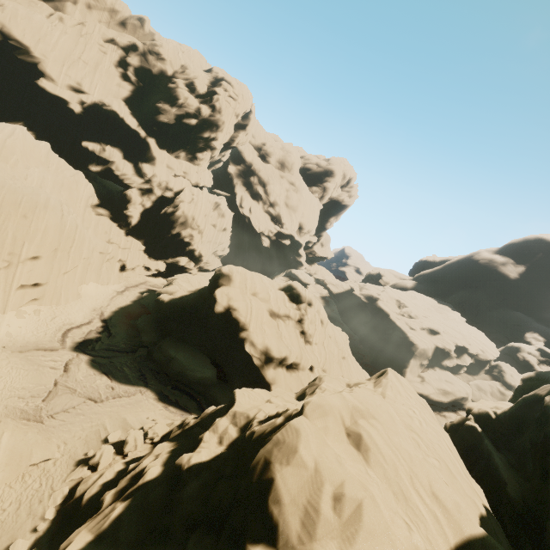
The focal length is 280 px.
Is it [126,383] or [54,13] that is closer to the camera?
[126,383]

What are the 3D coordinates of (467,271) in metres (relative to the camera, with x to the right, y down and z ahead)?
(54.06, -0.84, 77.06)

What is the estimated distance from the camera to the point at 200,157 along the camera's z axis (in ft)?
160

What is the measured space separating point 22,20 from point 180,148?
2337 cm

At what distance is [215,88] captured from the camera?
155ft

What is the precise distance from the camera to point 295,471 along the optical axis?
8305 mm

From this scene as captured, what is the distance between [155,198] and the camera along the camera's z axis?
43688 millimetres

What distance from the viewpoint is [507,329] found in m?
64.1

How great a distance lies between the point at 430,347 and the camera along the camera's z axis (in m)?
48.0

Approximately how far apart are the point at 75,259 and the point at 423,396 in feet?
169

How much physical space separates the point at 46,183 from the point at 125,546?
3619cm

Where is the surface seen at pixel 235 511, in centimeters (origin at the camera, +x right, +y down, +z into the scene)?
(-115, 694, 806)

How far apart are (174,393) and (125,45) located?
5486cm

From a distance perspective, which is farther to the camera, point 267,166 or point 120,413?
point 267,166

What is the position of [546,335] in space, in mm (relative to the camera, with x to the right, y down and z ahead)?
(58540, 13040, 59188)

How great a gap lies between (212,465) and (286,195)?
66345mm

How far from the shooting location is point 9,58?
35781mm

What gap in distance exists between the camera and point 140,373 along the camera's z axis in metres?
24.4

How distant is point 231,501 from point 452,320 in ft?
217

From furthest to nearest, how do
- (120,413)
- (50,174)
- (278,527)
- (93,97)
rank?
(93,97) → (50,174) → (120,413) → (278,527)

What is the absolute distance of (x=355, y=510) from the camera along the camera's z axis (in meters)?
7.47

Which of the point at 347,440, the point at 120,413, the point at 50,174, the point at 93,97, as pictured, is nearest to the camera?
the point at 347,440
